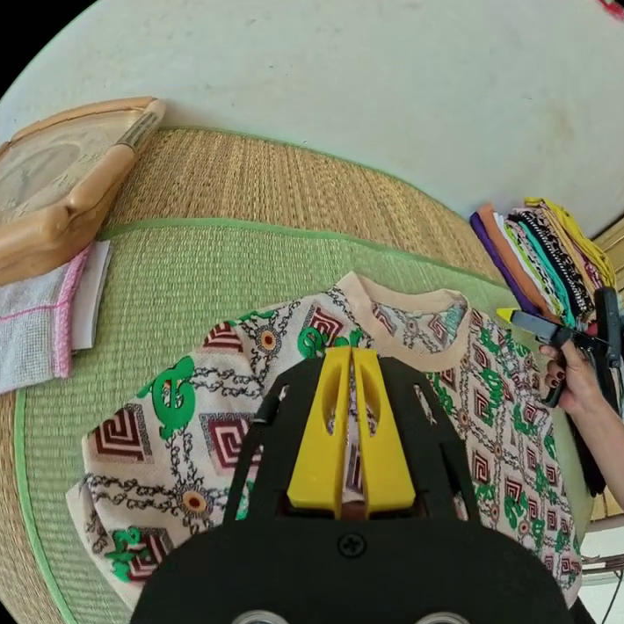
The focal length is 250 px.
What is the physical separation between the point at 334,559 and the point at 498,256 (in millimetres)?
1062

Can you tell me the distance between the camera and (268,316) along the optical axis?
280 mm

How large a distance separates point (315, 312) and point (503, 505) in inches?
17.31

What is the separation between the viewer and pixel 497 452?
297 millimetres

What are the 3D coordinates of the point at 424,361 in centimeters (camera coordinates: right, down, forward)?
(16.8, 7.1, 33.8)

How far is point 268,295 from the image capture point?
31.1cm

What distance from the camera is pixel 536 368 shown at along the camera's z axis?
0.505m

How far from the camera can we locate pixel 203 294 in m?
0.279

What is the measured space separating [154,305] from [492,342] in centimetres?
62.0

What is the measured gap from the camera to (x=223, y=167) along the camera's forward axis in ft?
1.413

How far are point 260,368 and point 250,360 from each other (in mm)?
13

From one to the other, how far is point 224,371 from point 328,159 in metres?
0.609

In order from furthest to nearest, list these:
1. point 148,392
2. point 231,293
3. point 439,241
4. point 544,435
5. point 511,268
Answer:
point 511,268 > point 439,241 > point 544,435 > point 231,293 > point 148,392

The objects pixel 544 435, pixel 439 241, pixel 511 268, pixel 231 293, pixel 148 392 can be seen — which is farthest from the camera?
pixel 511 268

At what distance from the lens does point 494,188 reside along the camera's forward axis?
77.7 cm

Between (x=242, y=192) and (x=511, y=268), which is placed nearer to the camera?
(x=242, y=192)

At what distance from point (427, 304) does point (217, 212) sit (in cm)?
38.8

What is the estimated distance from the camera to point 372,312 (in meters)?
0.351

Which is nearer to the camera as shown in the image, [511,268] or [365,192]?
[365,192]

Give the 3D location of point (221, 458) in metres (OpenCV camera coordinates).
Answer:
(-0.082, 0.119, 0.181)

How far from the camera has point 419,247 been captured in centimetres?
54.2

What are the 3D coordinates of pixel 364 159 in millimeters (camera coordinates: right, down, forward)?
(136, -459, 665)

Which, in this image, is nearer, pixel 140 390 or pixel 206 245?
pixel 140 390
